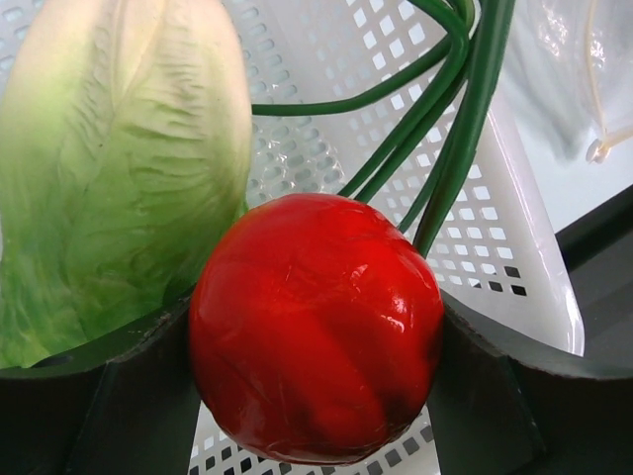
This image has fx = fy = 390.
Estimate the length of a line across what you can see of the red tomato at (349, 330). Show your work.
Real size ≈ 6.6 cm
Edge pixels: (190, 320), (440, 337)
Size in pixels = sqrt((440 - 190)^2 + (337 - 320)^2) = 251 px
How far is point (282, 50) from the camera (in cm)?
22.3
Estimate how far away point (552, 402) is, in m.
0.06
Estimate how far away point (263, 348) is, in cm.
9.2
